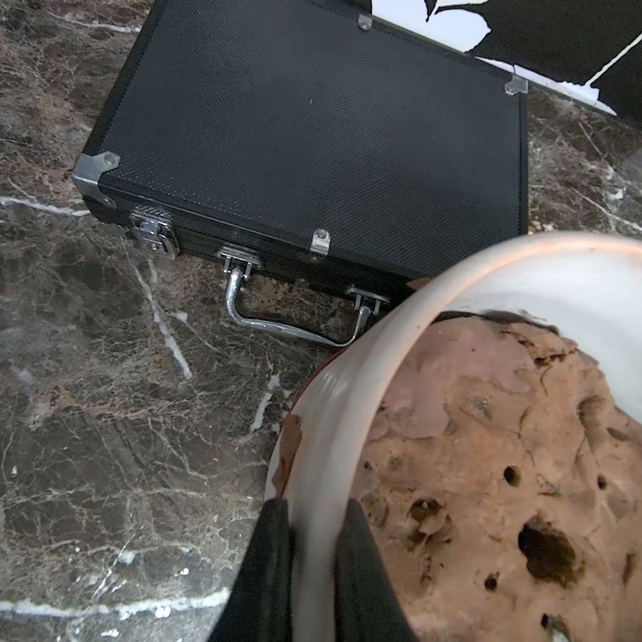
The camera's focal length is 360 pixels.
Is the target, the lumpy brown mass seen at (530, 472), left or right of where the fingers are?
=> Right, that's it.
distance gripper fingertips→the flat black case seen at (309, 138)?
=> Looks like 21.8 centimeters.
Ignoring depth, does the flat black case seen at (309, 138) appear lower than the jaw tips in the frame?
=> No.
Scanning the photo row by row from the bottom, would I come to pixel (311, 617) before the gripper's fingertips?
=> Yes.
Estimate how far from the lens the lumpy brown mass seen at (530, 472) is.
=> I'd estimate 12.5 centimeters.
